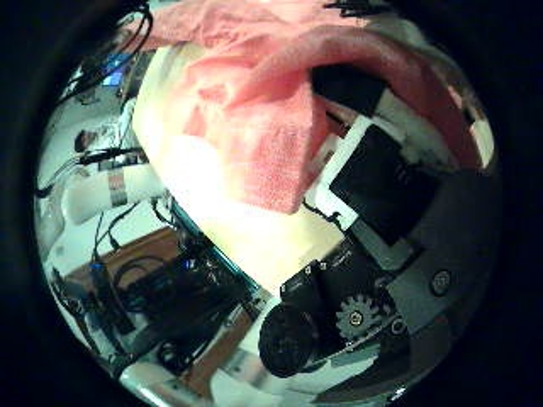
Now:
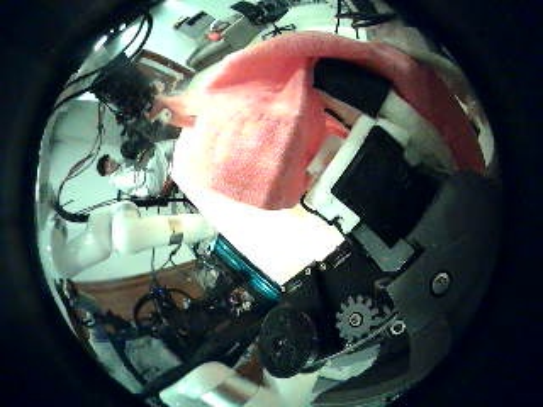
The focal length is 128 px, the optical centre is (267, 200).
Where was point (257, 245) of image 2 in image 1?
[196, 195]
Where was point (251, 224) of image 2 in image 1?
[187, 162]
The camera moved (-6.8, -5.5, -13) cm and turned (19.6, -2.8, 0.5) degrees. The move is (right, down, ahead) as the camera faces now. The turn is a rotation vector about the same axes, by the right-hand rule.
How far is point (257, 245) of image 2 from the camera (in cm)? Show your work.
Same point in image 1: (196, 195)
Lens distortion: too large to triangulate
Estimated depth: about 29.5 cm
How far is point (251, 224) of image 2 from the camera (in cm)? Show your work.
Same point in image 1: (187, 162)
Lens distortion: too large to triangulate
Estimated depth: about 30.4 cm
